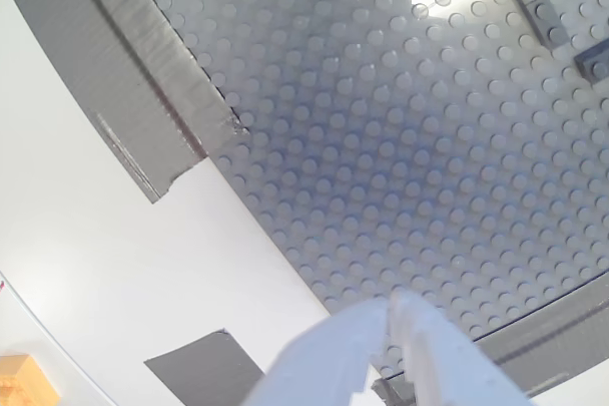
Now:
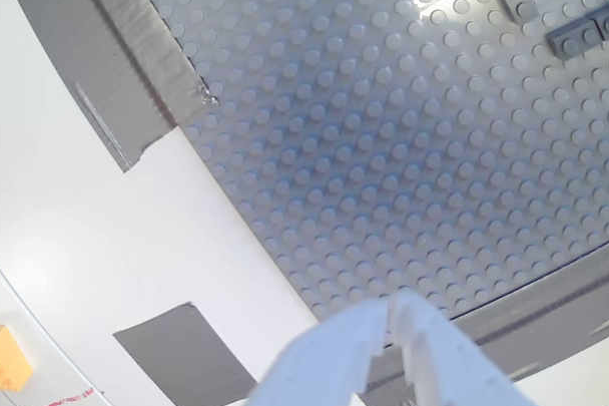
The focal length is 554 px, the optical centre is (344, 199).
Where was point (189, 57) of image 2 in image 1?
[218, 87]
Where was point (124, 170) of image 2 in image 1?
[153, 202]
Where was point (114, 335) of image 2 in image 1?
[145, 363]
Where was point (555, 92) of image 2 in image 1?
[583, 113]
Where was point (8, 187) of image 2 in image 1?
[29, 219]
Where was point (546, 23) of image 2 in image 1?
[574, 45]
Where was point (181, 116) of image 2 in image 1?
[212, 148]
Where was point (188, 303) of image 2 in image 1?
[222, 330]
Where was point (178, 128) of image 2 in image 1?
[208, 159]
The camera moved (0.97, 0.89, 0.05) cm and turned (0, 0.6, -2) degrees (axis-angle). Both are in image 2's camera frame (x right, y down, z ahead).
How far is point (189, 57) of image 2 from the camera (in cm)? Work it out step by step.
In image 1: (218, 87)
Lens distortion: too large to triangulate
Estimated depth ~ 16.6 cm
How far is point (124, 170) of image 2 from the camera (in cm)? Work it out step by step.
In image 1: (153, 202)
Lens distortion: too large to triangulate
Estimated depth ~ 18.7 cm
